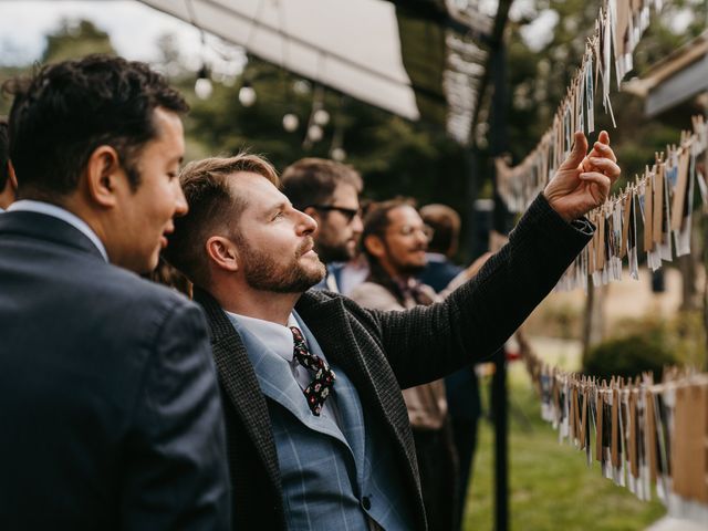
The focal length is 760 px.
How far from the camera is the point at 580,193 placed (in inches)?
70.1

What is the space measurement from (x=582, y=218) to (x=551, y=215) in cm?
9

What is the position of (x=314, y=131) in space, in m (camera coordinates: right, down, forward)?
(-0.60, -2.06, 11.73)

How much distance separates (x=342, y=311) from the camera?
1910 mm

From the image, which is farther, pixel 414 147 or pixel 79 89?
pixel 414 147

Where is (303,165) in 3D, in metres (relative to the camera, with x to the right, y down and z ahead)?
(-0.23, -0.45, 3.43)

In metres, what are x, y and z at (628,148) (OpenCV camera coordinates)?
(4.27, -1.81, 11.86)

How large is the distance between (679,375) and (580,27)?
46.7 feet

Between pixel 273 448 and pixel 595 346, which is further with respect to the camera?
pixel 595 346

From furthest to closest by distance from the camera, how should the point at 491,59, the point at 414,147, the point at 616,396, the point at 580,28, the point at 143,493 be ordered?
the point at 414,147
the point at 580,28
the point at 491,59
the point at 616,396
the point at 143,493

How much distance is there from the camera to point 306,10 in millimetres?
6051

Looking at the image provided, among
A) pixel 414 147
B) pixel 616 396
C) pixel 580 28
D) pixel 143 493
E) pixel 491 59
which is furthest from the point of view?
pixel 414 147

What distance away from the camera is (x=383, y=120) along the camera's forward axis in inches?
770

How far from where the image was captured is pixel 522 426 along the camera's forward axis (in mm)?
9328

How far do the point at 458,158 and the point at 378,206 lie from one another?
1596 centimetres

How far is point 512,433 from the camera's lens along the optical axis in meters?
9.17

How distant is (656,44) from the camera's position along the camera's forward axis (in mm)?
14250

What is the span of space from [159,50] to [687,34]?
39384mm

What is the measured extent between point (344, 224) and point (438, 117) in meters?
4.91

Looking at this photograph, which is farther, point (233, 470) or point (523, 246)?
point (523, 246)

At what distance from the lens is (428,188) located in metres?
19.2

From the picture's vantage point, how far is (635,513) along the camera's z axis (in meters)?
5.64

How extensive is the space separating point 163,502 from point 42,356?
0.87 ft
